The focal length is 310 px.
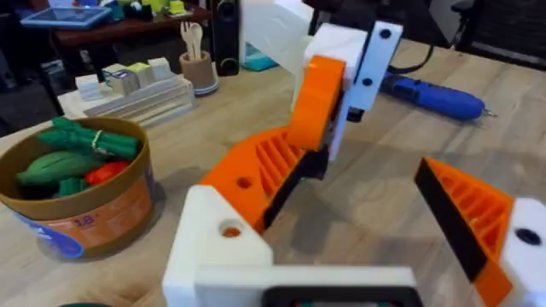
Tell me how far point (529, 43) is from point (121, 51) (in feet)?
9.444

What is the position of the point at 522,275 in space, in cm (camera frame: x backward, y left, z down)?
(-9.7, -7.9, 3.7)

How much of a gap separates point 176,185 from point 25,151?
0.538 feet

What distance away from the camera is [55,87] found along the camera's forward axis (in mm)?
2420

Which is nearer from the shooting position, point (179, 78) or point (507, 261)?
point (507, 261)

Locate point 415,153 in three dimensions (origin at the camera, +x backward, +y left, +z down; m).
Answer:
(-0.473, -0.221, -0.005)

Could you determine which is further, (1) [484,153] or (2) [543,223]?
(1) [484,153]

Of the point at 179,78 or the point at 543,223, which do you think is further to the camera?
the point at 179,78

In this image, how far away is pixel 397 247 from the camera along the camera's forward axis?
33.9cm

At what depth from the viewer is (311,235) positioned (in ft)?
1.151

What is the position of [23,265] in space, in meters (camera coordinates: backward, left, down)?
(-0.318, 0.253, 0.112)

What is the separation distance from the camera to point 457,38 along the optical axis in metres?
1.688

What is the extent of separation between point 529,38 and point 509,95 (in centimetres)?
108.3

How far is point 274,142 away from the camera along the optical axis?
16.0 centimetres

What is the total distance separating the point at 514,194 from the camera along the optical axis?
15.89 inches

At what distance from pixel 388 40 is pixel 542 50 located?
5.385 ft

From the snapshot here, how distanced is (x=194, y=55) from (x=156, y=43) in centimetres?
258.7

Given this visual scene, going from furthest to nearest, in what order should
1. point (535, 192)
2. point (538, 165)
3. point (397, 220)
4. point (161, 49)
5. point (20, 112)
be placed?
point (161, 49), point (20, 112), point (538, 165), point (535, 192), point (397, 220)

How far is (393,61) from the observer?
76.2 cm

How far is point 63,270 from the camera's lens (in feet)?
1.030

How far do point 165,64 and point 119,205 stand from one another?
0.318 metres

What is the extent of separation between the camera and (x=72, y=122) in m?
0.343

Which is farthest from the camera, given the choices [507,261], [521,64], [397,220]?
[521,64]
